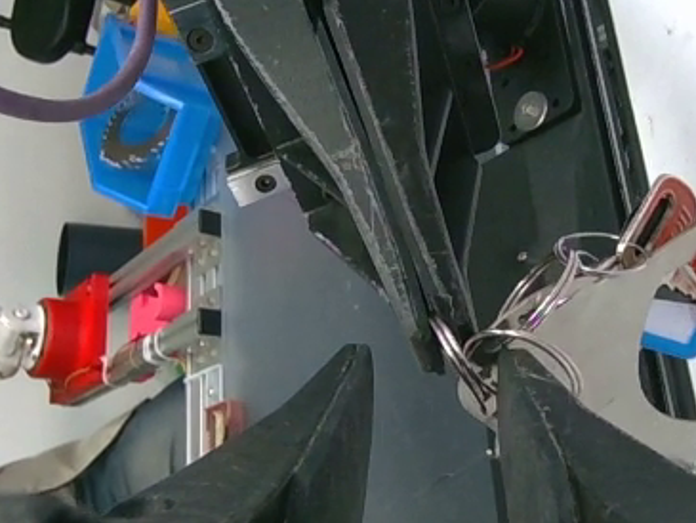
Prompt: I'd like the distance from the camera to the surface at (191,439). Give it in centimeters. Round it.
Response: ~86 centimeters

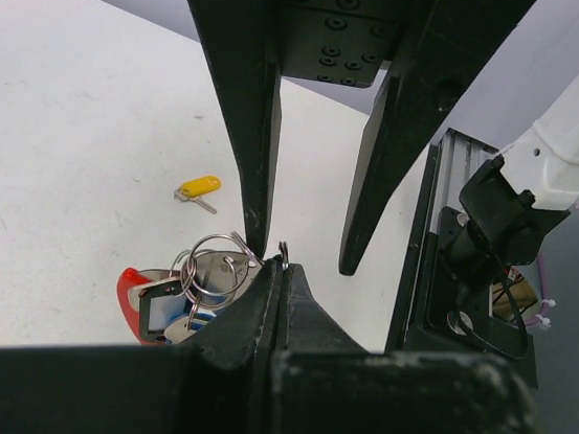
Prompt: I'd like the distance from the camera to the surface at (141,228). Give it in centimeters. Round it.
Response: ~42 centimeters

